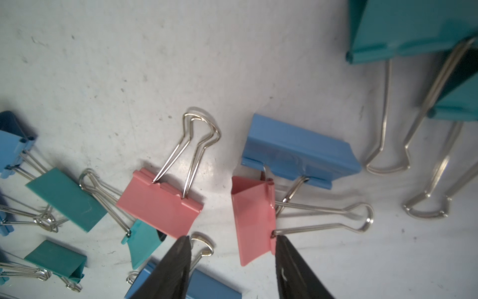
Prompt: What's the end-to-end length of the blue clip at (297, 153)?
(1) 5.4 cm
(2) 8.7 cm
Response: 1

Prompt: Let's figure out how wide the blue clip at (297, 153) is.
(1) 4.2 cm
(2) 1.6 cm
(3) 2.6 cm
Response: 3

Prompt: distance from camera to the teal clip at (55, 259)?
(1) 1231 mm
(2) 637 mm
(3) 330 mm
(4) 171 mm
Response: 4

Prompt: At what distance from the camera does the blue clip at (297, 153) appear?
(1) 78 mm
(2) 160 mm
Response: 1

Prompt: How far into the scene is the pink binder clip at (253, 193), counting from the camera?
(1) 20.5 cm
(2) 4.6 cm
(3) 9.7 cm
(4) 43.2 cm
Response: 3

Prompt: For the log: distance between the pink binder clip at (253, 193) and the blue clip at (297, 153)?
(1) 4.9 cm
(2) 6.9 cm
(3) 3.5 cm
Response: 3

